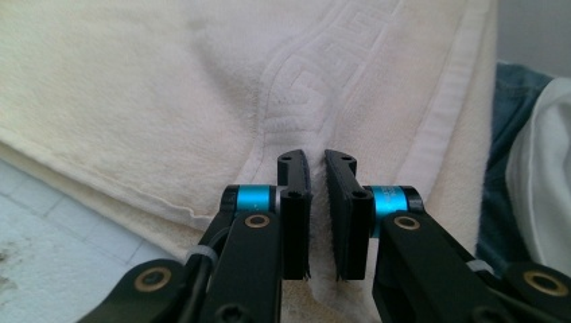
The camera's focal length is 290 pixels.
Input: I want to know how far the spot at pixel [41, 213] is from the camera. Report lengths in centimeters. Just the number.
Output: 13.2
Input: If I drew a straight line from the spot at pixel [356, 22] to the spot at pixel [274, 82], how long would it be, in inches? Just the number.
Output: 3.2
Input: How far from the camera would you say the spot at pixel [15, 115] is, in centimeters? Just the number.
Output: 15.0
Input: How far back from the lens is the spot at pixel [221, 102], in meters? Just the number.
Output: 0.162
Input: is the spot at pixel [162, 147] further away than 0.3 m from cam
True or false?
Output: false
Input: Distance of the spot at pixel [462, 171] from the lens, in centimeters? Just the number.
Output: 14.0
